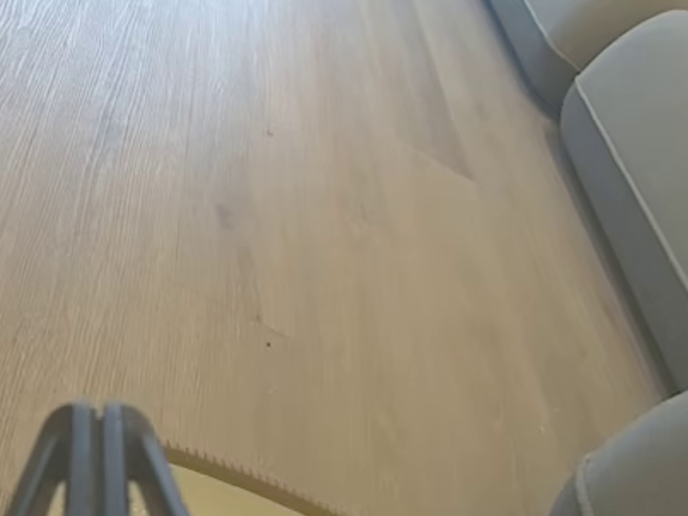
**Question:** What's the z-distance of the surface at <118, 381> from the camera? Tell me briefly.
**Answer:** The surface at <118, 381> sits 72.4 cm from the camera.

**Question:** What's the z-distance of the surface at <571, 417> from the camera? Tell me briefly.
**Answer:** The surface at <571, 417> sits 119.9 cm from the camera.

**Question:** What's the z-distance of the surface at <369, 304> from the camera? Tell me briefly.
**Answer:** The surface at <369, 304> sits 107.7 cm from the camera.

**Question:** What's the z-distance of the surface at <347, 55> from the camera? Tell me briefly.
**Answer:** The surface at <347, 55> sits 163.2 cm from the camera.

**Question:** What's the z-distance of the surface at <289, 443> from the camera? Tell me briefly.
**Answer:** The surface at <289, 443> sits 81.6 cm from the camera.

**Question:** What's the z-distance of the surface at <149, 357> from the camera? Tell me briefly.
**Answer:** The surface at <149, 357> sits 77.1 cm from the camera.

